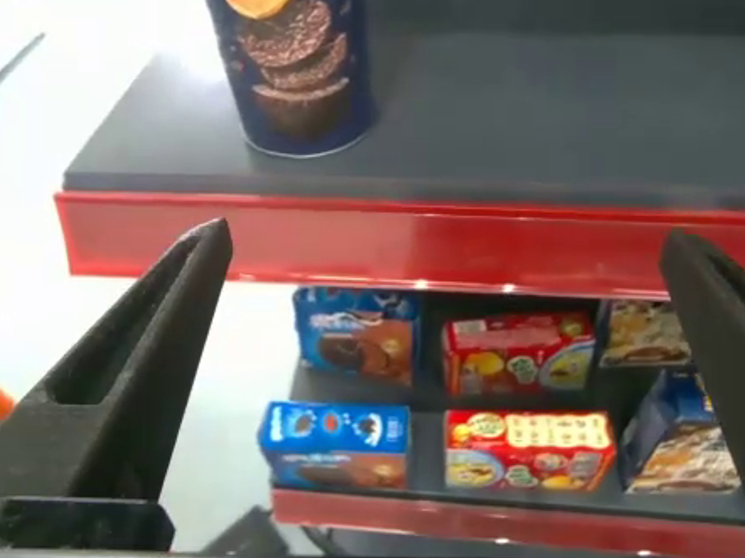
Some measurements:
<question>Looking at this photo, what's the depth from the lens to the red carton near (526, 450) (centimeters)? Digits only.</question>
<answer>48.5</answer>
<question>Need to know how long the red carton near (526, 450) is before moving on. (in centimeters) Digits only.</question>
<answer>14.6</answer>
